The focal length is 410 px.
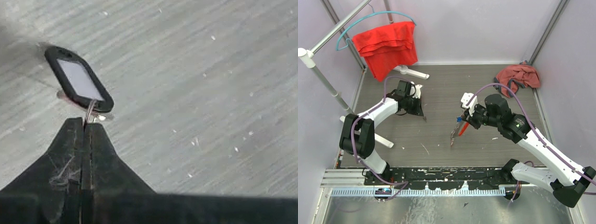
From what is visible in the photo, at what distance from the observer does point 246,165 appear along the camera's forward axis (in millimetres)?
278

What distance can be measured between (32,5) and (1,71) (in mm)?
33

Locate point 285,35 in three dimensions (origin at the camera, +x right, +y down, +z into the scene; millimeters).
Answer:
(78, -45, 250)

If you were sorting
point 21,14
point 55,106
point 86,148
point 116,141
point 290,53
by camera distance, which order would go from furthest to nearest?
point 290,53 → point 116,141 → point 55,106 → point 21,14 → point 86,148

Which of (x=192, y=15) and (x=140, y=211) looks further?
(x=192, y=15)

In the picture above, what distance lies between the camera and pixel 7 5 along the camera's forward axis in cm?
16.8

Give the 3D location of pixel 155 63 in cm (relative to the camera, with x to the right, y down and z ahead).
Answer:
(0.3, -2.5, 21.5)

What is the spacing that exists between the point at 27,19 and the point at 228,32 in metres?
0.11

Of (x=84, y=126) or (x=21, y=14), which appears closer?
(x=84, y=126)

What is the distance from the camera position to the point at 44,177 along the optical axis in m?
0.09

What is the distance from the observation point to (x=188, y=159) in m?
0.25

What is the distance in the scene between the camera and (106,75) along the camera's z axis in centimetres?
20.4

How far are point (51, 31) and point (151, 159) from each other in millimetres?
97

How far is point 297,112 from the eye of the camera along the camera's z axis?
28.1cm

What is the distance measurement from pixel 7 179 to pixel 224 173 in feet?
0.45

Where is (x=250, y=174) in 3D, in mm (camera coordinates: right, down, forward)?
(65, 40, 283)

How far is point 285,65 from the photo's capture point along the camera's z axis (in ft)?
0.85

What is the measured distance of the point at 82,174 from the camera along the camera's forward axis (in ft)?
0.31

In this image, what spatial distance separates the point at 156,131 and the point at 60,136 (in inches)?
4.55

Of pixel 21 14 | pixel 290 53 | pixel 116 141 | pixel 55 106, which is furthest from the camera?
pixel 290 53

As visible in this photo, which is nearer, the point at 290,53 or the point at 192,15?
the point at 192,15

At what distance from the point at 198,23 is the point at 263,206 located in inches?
7.49

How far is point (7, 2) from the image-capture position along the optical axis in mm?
167
